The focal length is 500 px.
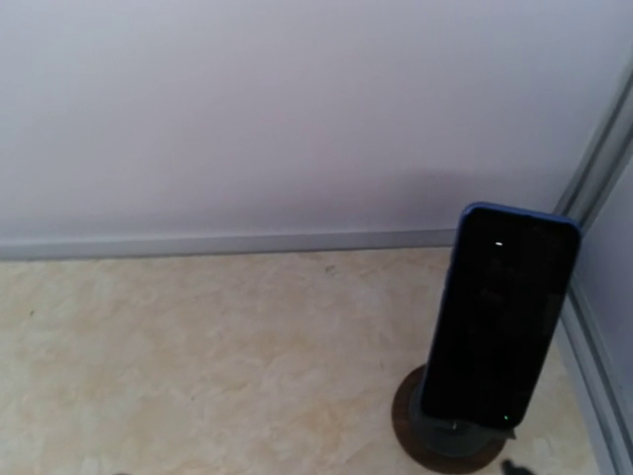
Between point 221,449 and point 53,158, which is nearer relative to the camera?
point 221,449

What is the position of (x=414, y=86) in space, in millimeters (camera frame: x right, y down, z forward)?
(82, -121, 390)

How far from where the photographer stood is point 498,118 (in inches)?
16.40

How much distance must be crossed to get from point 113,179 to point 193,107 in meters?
0.114

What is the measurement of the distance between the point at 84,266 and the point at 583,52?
0.489 metres

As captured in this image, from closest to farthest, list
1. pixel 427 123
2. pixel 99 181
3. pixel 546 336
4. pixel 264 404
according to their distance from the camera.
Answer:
pixel 546 336 → pixel 264 404 → pixel 427 123 → pixel 99 181

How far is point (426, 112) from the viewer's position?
0.409 meters

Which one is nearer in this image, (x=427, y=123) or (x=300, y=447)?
(x=300, y=447)

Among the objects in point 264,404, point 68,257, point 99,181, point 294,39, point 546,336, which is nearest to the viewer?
point 546,336

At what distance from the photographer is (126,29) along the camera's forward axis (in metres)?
0.338

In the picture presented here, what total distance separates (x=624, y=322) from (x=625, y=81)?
218 mm

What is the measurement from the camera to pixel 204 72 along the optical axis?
14.58 inches

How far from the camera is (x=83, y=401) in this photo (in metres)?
0.380

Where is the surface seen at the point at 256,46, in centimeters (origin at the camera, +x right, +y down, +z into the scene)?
(-4.0, -14.1, 35.6)

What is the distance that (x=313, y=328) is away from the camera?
433 millimetres

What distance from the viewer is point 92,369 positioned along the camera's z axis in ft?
1.309

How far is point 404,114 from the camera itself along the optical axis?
1.344 feet

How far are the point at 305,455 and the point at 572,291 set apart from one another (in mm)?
328

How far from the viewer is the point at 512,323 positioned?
28.7cm

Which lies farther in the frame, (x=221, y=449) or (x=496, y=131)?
(x=496, y=131)

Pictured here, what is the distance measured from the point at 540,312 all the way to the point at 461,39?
0.210m

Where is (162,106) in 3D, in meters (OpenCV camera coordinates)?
(-0.120, -0.106, 0.390)

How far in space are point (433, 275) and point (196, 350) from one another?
229mm
